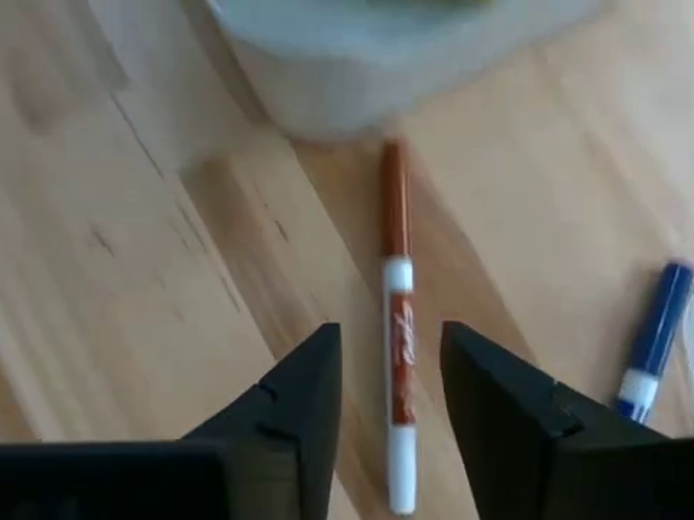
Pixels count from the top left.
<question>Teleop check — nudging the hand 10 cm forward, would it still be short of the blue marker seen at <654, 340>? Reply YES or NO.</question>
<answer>NO</answer>
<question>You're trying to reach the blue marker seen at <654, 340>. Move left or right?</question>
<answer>right</answer>
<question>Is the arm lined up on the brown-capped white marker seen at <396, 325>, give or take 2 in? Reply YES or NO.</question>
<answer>YES</answer>
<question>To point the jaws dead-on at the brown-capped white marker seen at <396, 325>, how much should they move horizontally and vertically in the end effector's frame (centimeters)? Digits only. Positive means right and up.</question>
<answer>0.7, -2.7</answer>
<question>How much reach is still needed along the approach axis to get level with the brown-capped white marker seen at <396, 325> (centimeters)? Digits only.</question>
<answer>5.6</answer>
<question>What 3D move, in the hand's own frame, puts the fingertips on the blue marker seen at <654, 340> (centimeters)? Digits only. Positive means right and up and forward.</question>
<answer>10.4, -3.4, 5.8</answer>
